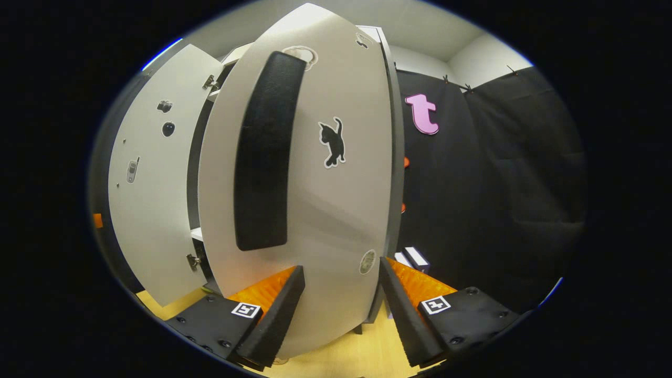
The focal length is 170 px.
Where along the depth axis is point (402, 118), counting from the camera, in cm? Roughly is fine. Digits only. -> 29
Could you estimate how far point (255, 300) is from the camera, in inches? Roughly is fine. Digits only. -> 3
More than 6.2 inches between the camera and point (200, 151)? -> Yes.
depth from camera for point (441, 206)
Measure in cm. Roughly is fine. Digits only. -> 77
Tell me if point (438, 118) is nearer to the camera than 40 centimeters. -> No.
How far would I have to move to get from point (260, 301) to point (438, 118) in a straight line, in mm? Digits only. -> 1093
